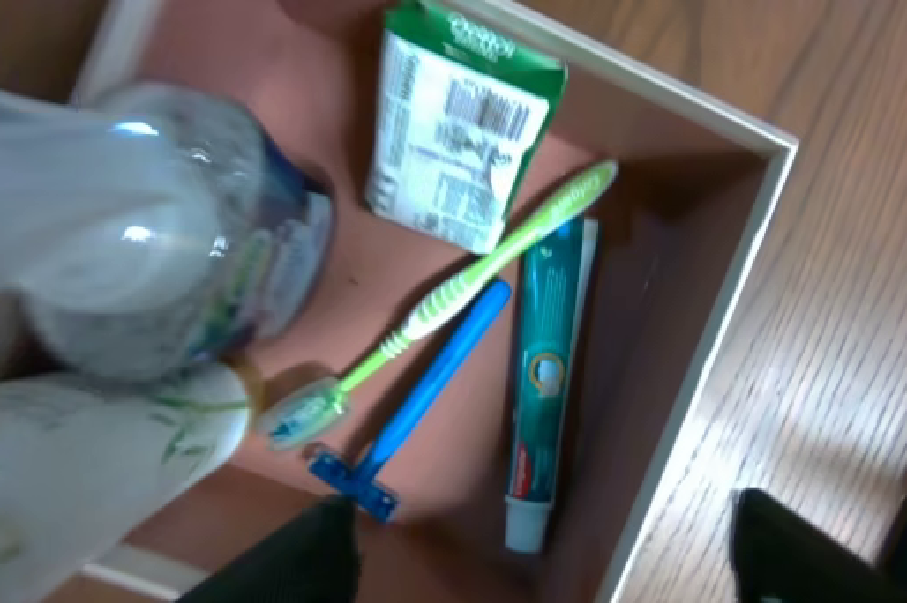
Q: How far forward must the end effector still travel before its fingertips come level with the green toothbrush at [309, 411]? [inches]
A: 5 inches.
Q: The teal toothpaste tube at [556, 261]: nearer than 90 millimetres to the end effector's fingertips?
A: Nope.
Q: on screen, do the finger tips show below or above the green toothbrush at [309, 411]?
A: Below.
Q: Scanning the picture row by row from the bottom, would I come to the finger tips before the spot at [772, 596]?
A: Nope.
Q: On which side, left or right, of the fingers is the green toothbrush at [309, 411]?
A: Left.
